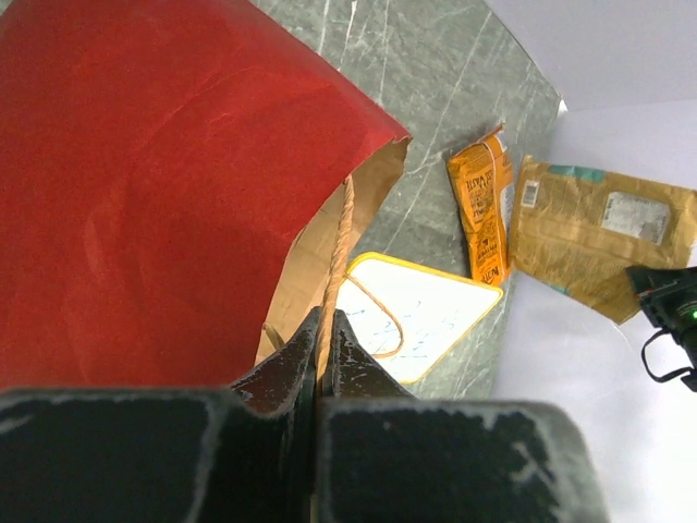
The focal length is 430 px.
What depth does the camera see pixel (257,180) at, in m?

0.152 metres

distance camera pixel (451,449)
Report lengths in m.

0.032 metres

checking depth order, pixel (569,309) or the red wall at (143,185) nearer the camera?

the red wall at (143,185)

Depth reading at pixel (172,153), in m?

0.154 metres

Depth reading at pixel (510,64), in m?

0.780 metres

